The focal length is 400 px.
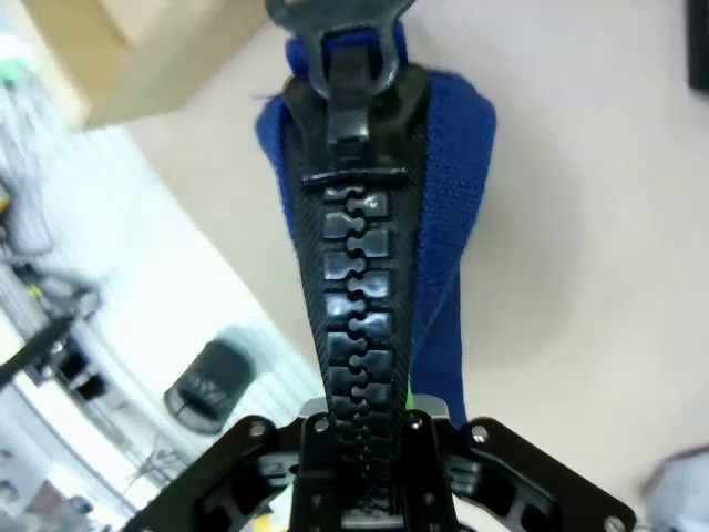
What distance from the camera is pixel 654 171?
17.8 centimetres

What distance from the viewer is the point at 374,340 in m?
0.079

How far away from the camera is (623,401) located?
24.7 cm

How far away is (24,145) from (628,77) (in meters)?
0.697

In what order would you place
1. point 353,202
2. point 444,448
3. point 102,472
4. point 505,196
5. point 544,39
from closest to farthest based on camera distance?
point 353,202 → point 444,448 → point 544,39 → point 505,196 → point 102,472

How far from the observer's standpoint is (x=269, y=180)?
0.234 m

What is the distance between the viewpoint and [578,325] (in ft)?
0.754

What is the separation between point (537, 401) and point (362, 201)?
0.839 feet

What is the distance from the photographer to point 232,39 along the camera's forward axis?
0.583 ft

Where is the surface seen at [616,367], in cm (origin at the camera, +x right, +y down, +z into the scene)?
(18.4, 6.5, 23.6)

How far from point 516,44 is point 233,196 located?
18.8cm

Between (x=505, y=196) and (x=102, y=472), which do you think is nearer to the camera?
(x=505, y=196)

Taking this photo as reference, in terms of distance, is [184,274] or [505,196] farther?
[184,274]

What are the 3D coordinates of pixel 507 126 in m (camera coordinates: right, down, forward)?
(0.080, -0.077, 0.190)

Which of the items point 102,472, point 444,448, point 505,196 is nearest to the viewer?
point 444,448

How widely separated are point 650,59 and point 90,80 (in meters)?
0.298

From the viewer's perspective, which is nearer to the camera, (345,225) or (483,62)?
(345,225)

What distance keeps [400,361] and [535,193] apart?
163 millimetres

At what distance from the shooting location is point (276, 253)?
257 mm

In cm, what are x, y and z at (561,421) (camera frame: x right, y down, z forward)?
(15.8, 11.2, 26.7)

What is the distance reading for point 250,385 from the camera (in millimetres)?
521

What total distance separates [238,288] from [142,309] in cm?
17.5

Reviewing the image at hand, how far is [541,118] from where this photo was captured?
0.184 meters
